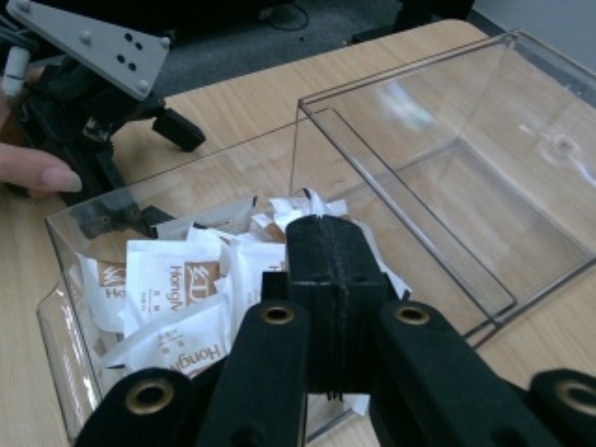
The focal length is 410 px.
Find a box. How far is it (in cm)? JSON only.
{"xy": [500, 164], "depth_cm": 35.8}
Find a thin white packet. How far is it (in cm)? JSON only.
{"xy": [103, 274], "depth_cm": 21.9}
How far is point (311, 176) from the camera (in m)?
0.259
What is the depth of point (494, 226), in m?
0.324
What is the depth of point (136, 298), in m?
0.204
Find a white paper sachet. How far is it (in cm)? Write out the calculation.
Pixel: (170, 265)
Opposite edges: (127, 288), (215, 288)
Size in the image = 215 − 127 = 88 px
Actual size ≈ 4.4 cm
Distance = focal length × actual size / size in the image = 410 × 4.4 / 88 = 20.5 cm
